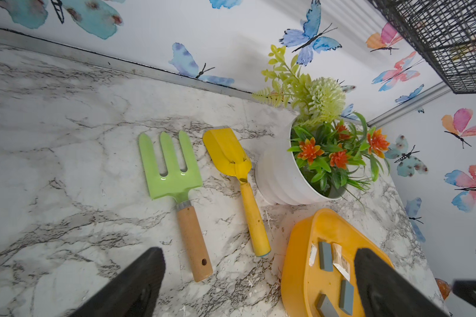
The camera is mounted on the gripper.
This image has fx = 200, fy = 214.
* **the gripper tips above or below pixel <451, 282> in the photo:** above
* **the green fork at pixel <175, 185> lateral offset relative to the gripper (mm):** left by 113
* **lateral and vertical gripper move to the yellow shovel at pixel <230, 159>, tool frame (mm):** left by 43, then down by 76
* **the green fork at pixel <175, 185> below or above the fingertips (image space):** above
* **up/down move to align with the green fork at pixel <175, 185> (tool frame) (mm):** down by 83
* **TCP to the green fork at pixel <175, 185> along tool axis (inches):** 6.1
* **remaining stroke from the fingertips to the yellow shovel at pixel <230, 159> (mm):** 206
